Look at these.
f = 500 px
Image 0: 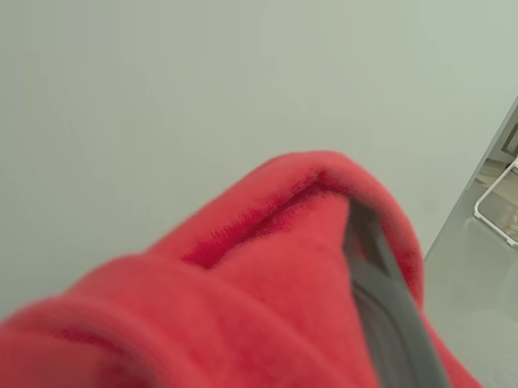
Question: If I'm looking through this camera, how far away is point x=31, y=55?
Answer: about 0.45 m

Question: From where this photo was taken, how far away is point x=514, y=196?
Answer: about 3.48 m

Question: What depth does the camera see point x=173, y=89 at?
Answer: about 0.55 m

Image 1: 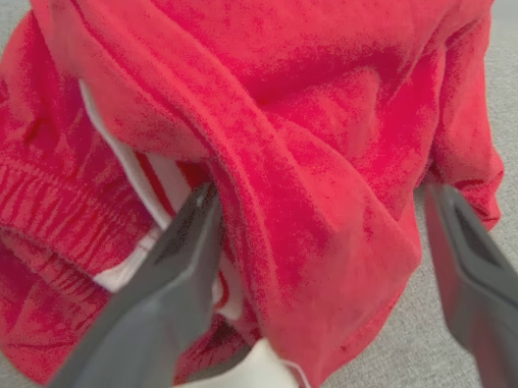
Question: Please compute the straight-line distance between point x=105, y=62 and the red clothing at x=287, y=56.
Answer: about 0.04 m

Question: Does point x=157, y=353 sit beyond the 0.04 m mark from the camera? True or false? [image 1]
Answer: true

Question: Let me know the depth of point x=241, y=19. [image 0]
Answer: about 0.54 m

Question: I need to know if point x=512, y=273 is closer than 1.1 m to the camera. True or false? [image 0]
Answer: false

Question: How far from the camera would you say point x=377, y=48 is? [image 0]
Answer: about 0.69 m

